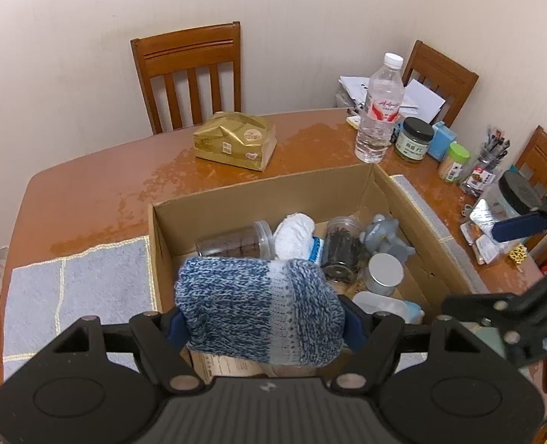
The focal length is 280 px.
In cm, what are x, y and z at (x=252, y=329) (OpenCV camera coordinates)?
(-0.9, 4.6, 11.6)

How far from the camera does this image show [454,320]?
0.084m

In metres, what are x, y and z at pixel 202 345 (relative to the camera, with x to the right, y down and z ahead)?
(-0.033, 0.057, 0.120)

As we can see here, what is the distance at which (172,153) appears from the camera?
518 mm

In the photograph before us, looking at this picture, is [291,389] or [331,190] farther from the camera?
[331,190]

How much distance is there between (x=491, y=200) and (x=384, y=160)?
0.244 metres

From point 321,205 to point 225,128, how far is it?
0.710 feet

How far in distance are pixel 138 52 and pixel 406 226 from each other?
0.937 m

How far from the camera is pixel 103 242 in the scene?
375 millimetres

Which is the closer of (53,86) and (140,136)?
(53,86)

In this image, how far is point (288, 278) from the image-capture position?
0.395ft

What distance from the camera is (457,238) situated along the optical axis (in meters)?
0.430

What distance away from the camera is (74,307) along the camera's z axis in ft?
0.987

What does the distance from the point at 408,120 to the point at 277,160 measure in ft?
0.975

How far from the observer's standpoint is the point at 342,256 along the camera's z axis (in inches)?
13.23

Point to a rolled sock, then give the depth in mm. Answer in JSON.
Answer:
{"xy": [260, 311], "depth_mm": 115}

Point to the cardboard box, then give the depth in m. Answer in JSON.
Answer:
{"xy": [271, 190], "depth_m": 0.333}

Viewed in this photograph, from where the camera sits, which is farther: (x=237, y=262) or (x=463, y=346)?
(x=237, y=262)

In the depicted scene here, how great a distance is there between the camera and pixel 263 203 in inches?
13.58
